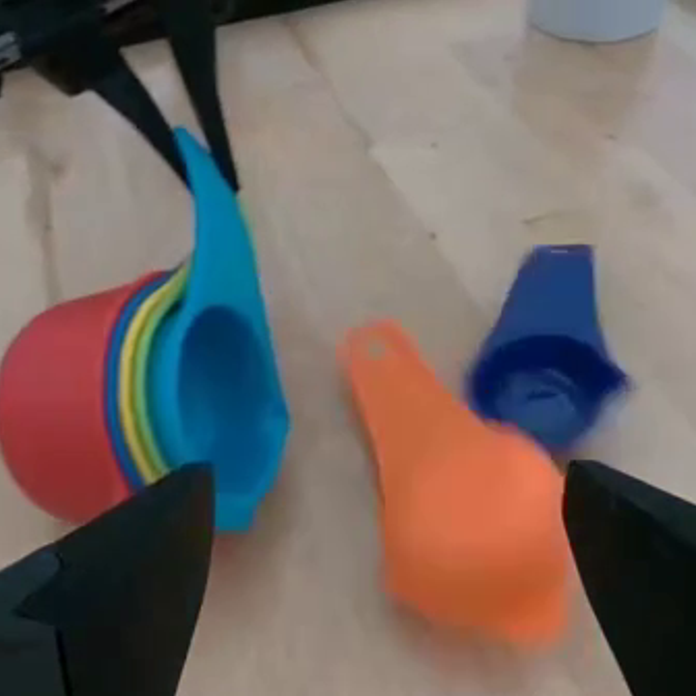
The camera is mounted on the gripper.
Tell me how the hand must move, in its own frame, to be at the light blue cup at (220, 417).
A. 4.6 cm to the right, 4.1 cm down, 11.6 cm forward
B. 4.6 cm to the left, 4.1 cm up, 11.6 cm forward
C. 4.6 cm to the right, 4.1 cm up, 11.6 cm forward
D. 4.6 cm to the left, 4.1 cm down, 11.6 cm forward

D

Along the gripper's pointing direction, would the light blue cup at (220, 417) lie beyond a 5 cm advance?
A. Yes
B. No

A

